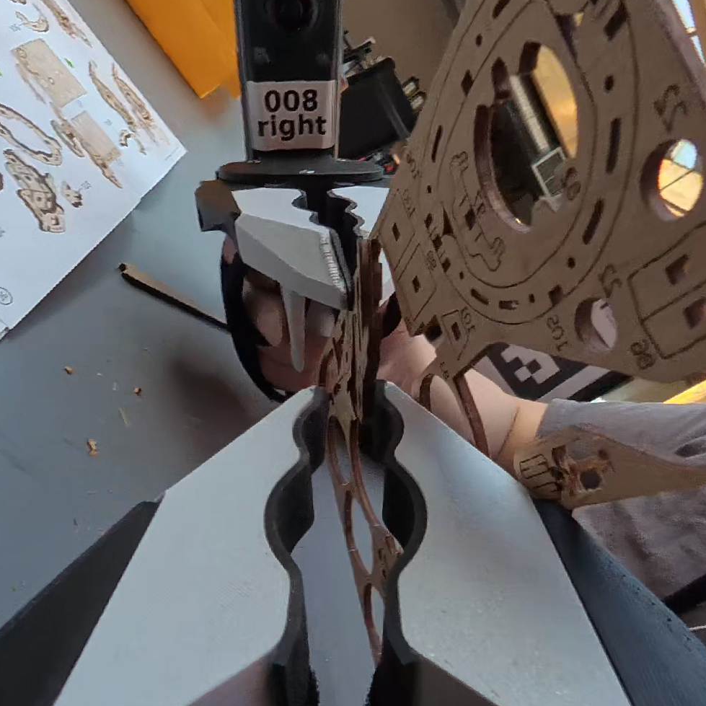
camera to the flat laser-cut wooden sheet at (569, 169) distance pls
=> roughly 0.082 m
camera to the point at (550, 638) distance pls
=> roughly 0.067 m
camera to the point at (272, 421) distance pls
=> roughly 0.116 m
camera to the point at (179, 294) distance pls
=> roughly 0.300 m
camera to the point at (399, 420) distance pls
=> roughly 0.116 m
